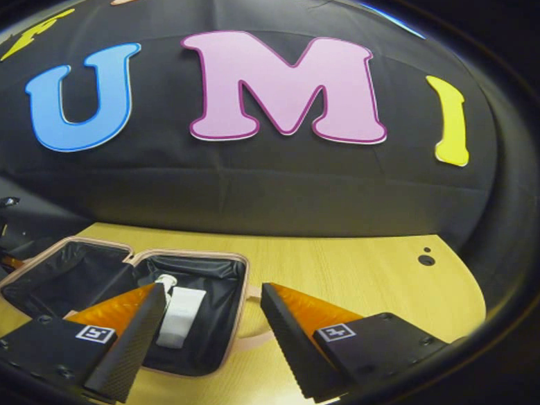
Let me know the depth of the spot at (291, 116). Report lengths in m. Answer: It's roughly 0.346 meters from the lens.
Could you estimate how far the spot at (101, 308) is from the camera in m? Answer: That's 0.071 meters.
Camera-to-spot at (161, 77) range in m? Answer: 0.265 meters from the camera.
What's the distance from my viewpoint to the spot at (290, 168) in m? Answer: I'd say 0.416 meters.
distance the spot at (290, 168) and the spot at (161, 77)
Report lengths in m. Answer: Roughly 0.315 meters in a straight line.
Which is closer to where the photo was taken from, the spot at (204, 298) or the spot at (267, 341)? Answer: That's the spot at (267, 341).
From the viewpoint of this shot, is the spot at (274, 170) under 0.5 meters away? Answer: Yes.
